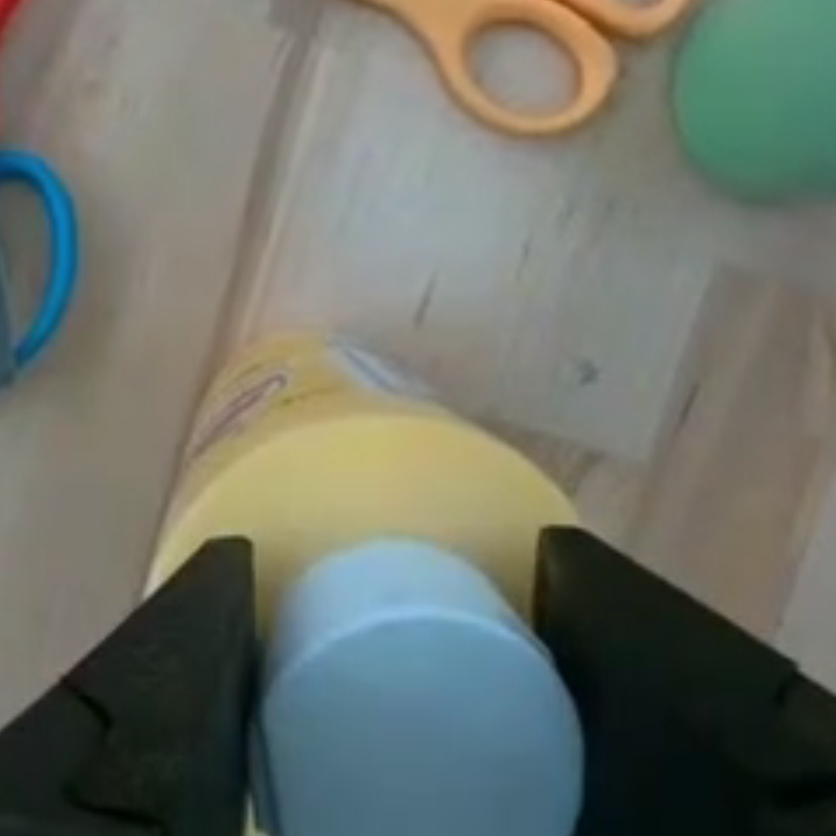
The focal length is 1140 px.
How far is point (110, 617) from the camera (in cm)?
25.3
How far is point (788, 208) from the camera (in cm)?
25.1
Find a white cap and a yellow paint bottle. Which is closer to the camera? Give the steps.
White cap: at (421, 722), depth ≈ 8.7 cm
Yellow paint bottle: at (390, 508), depth ≈ 11.3 cm
Comparison: 8.7 < 11.3
Closer: white cap
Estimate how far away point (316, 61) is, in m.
0.24
